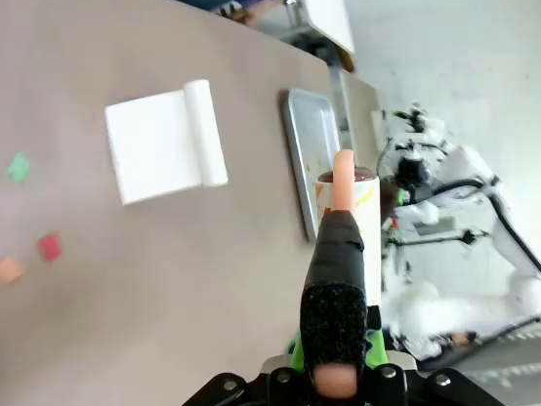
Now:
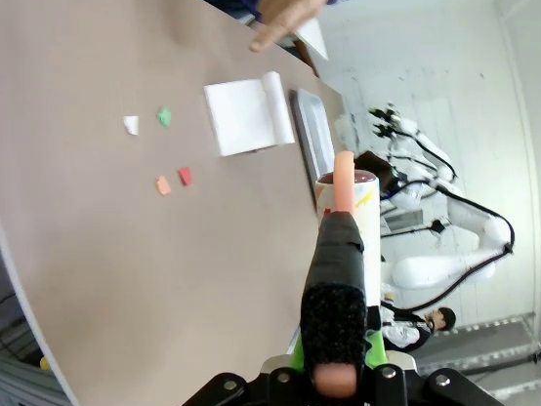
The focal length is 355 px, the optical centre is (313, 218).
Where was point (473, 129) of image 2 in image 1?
[514, 133]
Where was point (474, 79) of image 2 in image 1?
[518, 80]
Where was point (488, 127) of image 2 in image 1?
[531, 133]
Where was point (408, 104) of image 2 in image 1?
[447, 105]
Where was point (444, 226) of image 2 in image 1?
[476, 238]
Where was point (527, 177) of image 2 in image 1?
out of view
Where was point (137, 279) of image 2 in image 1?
out of view
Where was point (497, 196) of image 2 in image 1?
[535, 207]
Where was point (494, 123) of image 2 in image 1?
[537, 129]
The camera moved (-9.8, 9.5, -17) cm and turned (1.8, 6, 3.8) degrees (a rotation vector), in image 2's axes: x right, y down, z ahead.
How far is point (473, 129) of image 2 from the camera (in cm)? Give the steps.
Match in image 1: (514, 133)
Lens distortion: too large to triangulate
Depth by eye ≈ 358.6 cm
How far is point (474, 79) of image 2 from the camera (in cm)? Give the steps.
Match in image 1: (518, 80)
Lens distortion: too large to triangulate
Depth by eye ≈ 345.0 cm
